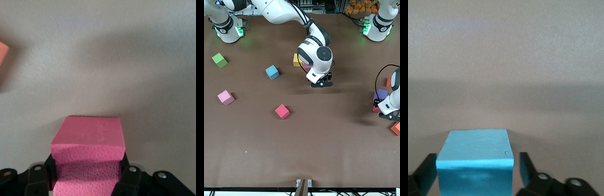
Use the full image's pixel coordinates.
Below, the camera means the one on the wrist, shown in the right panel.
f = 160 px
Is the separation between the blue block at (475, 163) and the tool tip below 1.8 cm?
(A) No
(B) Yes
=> A
